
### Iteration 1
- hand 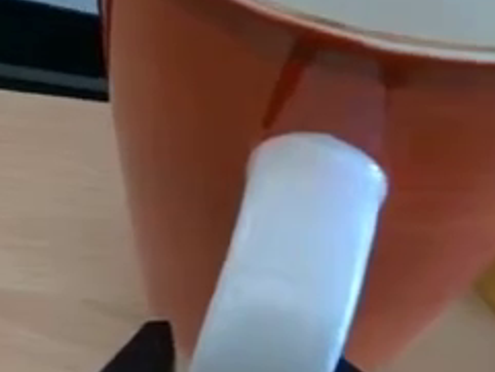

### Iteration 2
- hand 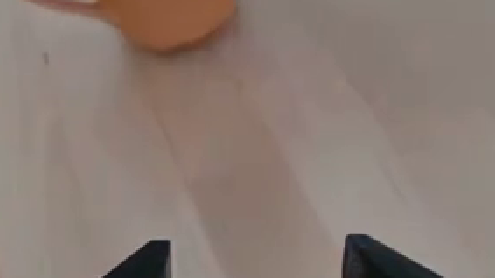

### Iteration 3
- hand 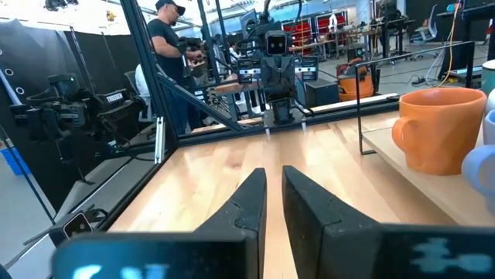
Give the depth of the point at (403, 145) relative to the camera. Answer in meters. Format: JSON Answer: {"answer_m": 0.317}
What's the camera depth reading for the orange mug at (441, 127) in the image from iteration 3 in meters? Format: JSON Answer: {"answer_m": 0.293}
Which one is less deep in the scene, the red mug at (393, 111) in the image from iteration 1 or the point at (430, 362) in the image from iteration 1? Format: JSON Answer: {"answer": "red mug at (393, 111) in the image from iteration 1"}
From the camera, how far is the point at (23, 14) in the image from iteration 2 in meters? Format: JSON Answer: {"answer_m": 0.343}
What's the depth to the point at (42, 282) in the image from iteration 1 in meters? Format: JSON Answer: {"answer_m": 0.180}
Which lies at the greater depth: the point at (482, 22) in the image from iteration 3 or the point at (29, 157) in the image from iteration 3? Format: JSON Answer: {"answer": "point at (482, 22) in the image from iteration 3"}
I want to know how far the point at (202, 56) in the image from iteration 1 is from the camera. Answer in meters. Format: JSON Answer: {"answer_m": 0.084}
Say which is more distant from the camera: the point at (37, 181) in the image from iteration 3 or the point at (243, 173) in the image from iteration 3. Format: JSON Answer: {"answer": "point at (37, 181) in the image from iteration 3"}
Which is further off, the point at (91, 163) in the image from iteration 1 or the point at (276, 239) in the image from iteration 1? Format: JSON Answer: {"answer": "point at (91, 163) in the image from iteration 1"}
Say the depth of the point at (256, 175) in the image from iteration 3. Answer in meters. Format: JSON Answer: {"answer_m": 0.097}
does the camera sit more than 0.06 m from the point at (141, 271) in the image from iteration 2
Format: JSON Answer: {"answer": true}
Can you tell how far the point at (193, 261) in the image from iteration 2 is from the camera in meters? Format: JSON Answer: {"answer_m": 0.240}
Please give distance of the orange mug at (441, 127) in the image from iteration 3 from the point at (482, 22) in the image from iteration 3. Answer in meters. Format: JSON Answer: {"answer_m": 4.345}
